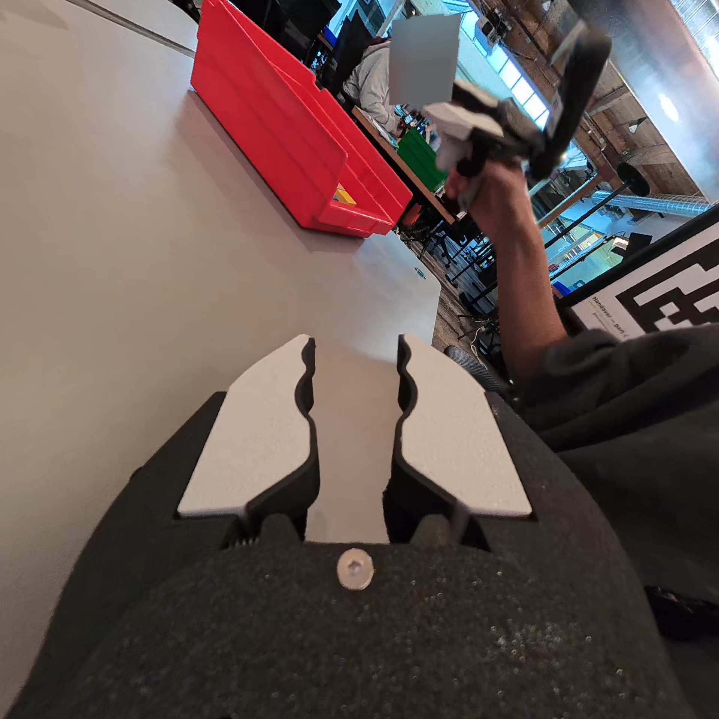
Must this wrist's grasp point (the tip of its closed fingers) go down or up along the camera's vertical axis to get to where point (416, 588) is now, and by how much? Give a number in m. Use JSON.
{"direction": "down", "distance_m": 0.045}

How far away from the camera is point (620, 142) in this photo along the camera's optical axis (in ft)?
16.355

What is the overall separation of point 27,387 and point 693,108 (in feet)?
15.844

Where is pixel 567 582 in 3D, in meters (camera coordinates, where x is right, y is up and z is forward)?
(0.035, -0.038, 0.051)

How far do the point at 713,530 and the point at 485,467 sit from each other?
0.923ft

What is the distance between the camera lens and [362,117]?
148.4 centimetres

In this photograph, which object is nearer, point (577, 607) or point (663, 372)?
point (577, 607)

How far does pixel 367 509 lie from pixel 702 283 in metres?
0.687

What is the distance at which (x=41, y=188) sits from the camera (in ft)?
0.604

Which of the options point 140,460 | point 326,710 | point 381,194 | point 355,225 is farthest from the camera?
point 381,194

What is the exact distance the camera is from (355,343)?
32.0 cm

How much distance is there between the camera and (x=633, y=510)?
250 millimetres

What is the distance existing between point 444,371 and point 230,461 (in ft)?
0.227

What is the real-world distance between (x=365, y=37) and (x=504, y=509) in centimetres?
265.7

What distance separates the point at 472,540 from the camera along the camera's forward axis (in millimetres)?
62

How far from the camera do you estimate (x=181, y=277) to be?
21.7 cm

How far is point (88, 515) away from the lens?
0.389 ft

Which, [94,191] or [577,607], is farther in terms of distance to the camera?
[94,191]

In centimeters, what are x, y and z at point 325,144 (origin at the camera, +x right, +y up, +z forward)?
(-3.7, 23.5, 33.0)

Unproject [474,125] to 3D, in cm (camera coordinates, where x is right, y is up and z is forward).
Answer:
(12.0, 24.5, 31.5)

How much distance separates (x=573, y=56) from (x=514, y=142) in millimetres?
80

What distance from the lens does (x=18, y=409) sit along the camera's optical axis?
12.3 centimetres

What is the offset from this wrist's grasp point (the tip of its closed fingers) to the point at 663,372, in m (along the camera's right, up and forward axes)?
(0.312, -0.023, 0.165)

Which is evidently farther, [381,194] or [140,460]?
[381,194]

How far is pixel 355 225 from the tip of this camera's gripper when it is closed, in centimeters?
34.8

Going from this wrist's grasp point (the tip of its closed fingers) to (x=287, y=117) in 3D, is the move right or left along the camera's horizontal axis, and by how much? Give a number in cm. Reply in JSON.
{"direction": "left", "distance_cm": 8.2}

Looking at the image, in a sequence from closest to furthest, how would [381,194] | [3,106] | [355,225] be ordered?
[3,106]
[355,225]
[381,194]
